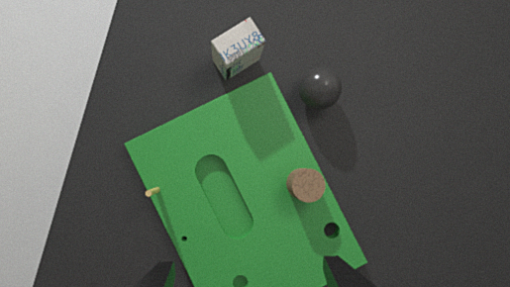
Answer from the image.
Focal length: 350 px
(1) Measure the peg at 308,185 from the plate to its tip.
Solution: Approx. 28 millimetres.
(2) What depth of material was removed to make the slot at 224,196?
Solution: Approx. 9 millimetres.
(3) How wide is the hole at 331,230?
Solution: Approx. 16 millimetres.
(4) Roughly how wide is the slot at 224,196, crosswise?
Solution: Approx. 31 millimetres.
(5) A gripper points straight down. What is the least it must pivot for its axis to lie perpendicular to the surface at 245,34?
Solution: Approx. 0 deg.
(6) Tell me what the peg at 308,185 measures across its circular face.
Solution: Approx. 30 millimetres.
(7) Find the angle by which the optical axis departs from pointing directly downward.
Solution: Approx. 6 deg.
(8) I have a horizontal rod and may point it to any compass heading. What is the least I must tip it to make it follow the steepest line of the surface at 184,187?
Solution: Approx. 0 deg.
